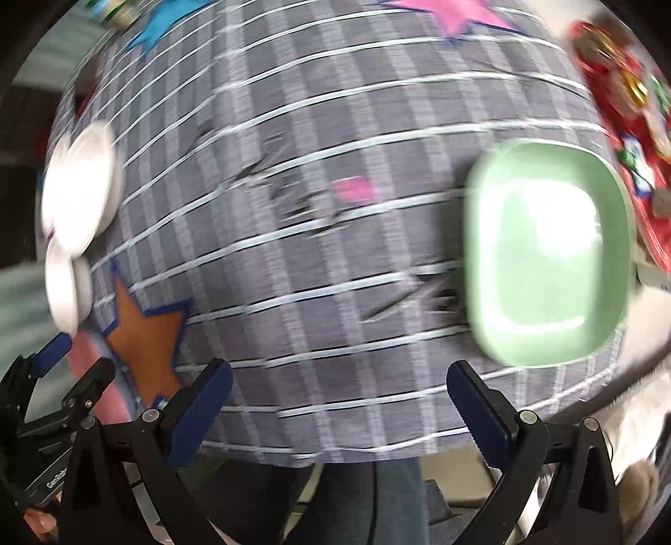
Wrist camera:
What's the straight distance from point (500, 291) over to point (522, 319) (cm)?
Straight line: 2.9 cm.
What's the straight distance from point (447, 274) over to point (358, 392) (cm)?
Straight line: 9.5 cm.
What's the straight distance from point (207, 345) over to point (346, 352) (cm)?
Straight line: 10.5 cm.
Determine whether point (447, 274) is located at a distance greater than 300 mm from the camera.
No
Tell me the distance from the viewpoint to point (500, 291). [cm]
I'd say 13.7 cm.
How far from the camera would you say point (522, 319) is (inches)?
Its depth is about 5.4 in.
